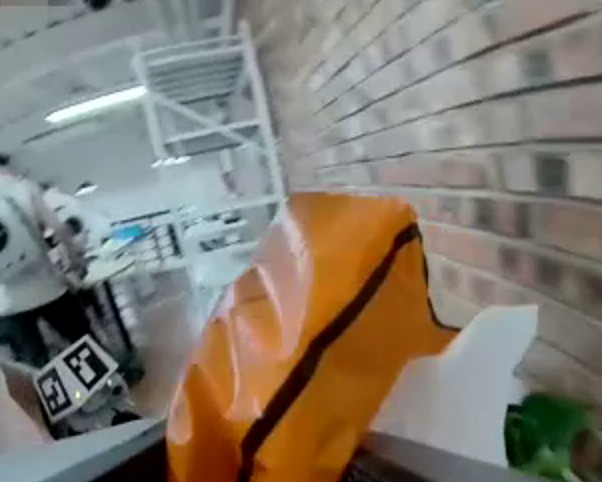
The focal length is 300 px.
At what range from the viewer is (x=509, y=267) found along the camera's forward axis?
0.381 metres

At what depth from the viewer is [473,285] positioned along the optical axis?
17.97 inches

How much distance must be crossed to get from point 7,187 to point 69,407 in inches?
42.37

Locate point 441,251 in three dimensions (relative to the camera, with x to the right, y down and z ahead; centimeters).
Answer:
(25.0, 1.4, 52.9)

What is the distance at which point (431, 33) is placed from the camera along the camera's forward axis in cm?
41.4

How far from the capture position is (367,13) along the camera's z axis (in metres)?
0.548

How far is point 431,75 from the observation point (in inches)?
17.74

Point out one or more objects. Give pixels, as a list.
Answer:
- pack [287,371]

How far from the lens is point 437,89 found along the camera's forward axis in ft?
1.459

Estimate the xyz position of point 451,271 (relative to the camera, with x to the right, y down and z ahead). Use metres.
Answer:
(0.262, 0.047, 0.509)

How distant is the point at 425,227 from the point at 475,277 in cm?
14.6

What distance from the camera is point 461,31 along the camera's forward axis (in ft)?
1.180

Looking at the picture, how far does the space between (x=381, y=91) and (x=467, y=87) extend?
0.240 metres

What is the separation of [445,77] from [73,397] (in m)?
0.657

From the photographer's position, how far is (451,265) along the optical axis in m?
0.507
